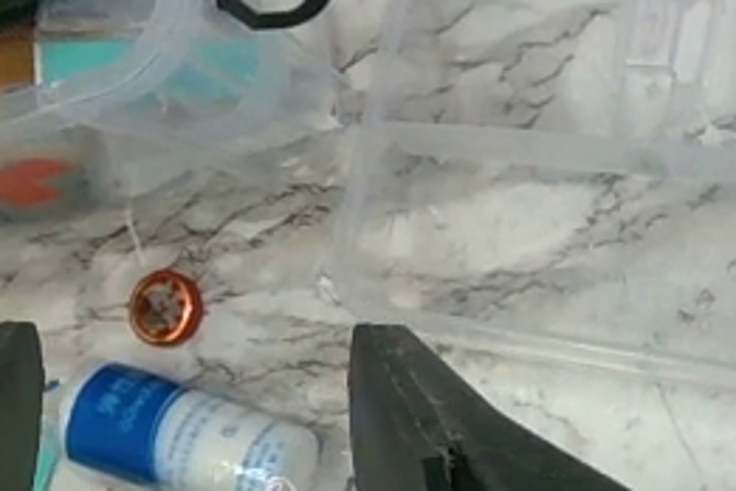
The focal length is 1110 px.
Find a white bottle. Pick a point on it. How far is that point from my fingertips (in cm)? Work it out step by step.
Where the fingertips would meet: pixel (194, 345), depth ≈ 14.9 cm
White bottle: pixel (136, 427), depth ≈ 34.4 cm
Ahead = object depth − fingertip depth = 34.4 − 14.9 = 19.5 cm
Right of the fingertips ≈ -2.7 cm
Down from the fingertips ≈ 4.9 cm
Straight-line distance = √(ahead² + right² + down²) = √(19.5² + (-2.7)² + 4.9²) = 20.3 cm
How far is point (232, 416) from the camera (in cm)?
33.8
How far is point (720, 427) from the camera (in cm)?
29.8
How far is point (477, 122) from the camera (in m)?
0.345
